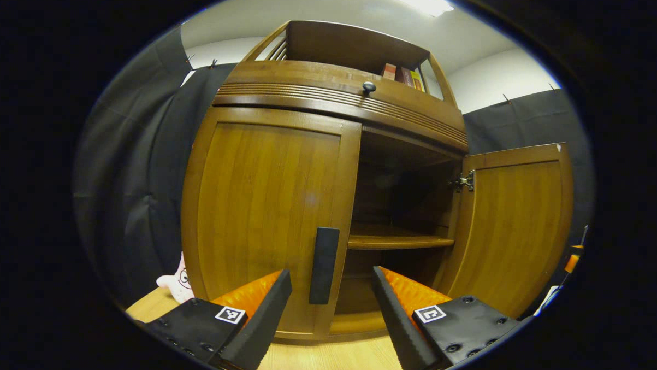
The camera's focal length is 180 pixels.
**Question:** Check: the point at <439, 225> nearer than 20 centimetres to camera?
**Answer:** no

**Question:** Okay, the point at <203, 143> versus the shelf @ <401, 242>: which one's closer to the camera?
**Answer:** point at <203, 143>

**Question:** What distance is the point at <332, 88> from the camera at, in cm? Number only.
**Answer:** 27.9

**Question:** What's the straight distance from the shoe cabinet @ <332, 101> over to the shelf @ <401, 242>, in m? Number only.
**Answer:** 0.319

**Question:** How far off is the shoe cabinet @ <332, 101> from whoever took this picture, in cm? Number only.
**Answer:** 27.2

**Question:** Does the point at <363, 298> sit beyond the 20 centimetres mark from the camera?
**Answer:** yes

